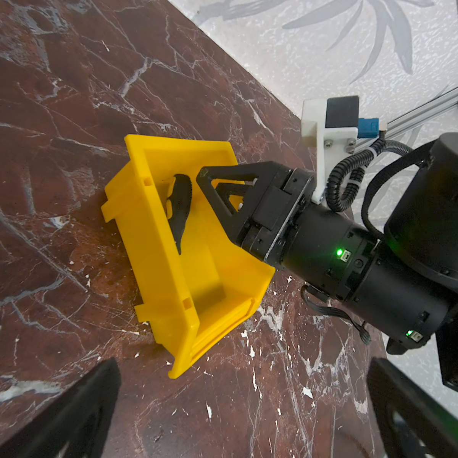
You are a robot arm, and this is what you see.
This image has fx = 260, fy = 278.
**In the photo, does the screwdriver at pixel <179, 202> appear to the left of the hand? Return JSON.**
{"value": true}

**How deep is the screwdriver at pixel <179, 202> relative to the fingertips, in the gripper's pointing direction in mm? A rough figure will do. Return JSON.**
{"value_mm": 187}

